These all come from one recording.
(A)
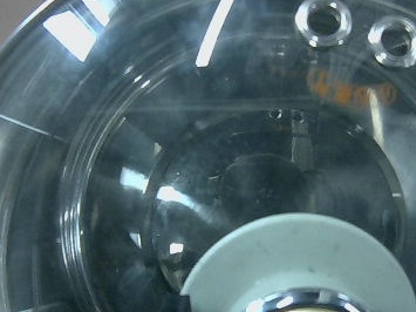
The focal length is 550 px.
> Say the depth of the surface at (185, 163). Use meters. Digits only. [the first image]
0.255
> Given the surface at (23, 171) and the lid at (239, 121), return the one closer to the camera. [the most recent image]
surface at (23, 171)
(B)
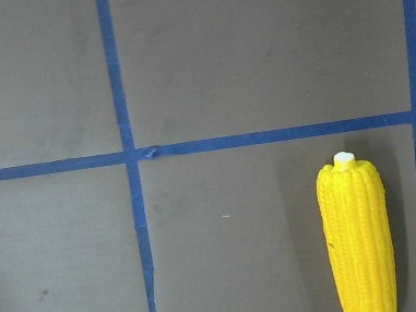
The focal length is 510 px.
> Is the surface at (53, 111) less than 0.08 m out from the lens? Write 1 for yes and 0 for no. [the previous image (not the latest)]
0
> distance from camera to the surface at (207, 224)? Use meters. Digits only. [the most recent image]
0.426
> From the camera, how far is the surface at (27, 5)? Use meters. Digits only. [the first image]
0.308
